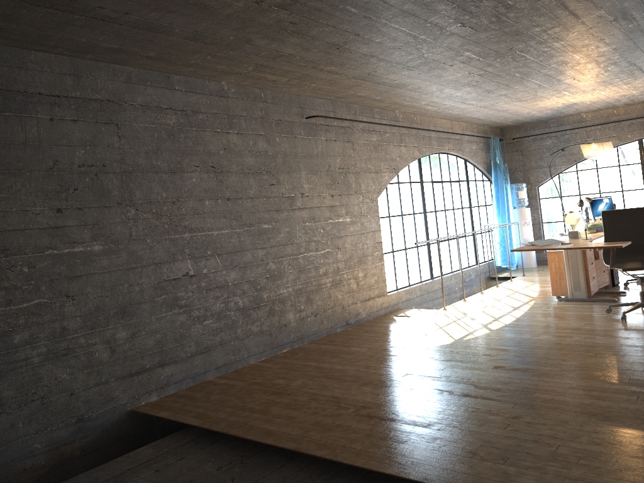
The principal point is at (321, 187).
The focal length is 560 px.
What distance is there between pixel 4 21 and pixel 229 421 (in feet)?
8.99

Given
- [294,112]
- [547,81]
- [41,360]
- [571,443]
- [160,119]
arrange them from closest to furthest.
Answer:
[571,443] → [41,360] → [160,119] → [294,112] → [547,81]

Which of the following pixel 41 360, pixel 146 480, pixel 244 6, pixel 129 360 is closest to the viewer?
pixel 146 480

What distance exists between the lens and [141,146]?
427cm

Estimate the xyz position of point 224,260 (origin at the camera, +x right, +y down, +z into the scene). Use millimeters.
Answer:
(-837, 624, 4782)

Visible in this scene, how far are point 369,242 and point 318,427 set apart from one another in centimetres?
339

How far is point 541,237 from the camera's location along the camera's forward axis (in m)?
9.78

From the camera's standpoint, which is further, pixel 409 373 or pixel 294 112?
pixel 294 112

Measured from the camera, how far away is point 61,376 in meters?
3.61

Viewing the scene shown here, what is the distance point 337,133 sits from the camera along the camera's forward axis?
20.5 feet

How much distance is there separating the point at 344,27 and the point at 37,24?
1931 mm

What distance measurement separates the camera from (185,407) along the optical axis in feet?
12.7

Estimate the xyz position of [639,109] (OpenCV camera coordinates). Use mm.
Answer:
(5029, -1244, 8799)

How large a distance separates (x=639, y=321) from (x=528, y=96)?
3.23m

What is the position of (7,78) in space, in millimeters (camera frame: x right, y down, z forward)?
(-2011, -695, 3553)

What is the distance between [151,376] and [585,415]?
115 inches

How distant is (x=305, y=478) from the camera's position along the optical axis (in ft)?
9.19

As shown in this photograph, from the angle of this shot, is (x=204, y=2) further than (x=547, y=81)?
No

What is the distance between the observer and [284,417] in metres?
3.47

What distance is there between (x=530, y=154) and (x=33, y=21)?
857cm

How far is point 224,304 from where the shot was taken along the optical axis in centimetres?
473

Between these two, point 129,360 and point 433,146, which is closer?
point 129,360

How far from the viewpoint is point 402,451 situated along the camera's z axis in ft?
9.25
